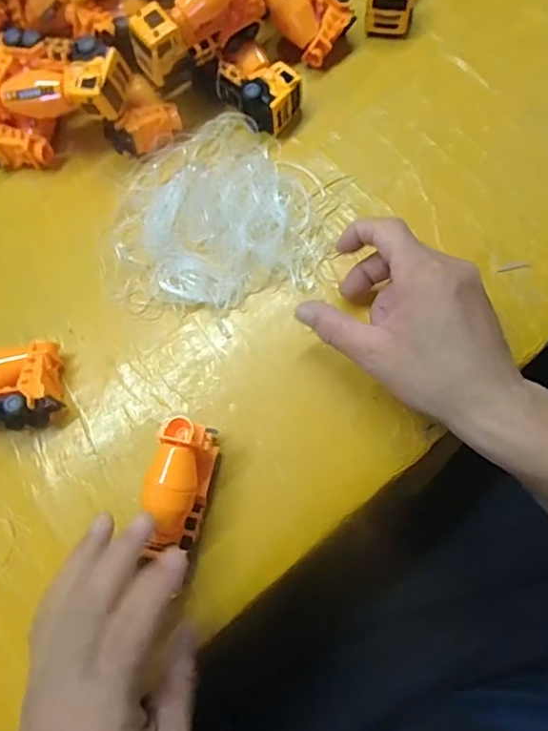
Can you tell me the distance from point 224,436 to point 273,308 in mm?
99

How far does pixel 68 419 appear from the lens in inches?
15.26

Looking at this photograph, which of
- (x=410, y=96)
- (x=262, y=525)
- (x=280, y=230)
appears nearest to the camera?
(x=262, y=525)

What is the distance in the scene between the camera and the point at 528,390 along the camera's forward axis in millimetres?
308

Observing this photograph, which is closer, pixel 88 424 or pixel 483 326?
pixel 483 326

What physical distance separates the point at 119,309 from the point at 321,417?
0.171 metres

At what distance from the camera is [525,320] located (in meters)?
0.382

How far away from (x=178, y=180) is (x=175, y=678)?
32.7cm

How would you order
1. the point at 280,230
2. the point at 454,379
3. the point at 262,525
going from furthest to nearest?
the point at 280,230 → the point at 262,525 → the point at 454,379

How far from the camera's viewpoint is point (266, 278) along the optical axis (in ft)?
1.315

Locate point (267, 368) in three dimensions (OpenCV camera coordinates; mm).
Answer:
(-5, 2, 389)

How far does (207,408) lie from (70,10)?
12.56 inches

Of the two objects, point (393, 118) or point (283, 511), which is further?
point (393, 118)

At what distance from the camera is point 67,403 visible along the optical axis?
1.282ft

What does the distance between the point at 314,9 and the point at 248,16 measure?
63 millimetres

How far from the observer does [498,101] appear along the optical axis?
430 millimetres

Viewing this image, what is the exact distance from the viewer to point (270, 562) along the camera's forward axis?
350 millimetres

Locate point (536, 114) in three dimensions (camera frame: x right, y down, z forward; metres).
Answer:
(0.205, -0.195, 0.424)

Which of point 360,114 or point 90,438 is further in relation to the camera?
point 360,114

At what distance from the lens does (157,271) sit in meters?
0.401

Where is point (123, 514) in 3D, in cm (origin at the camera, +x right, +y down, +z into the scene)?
(-10.1, 10.0, 36.5)

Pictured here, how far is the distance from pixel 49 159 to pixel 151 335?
0.175m

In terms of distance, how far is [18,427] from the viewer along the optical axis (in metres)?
0.388
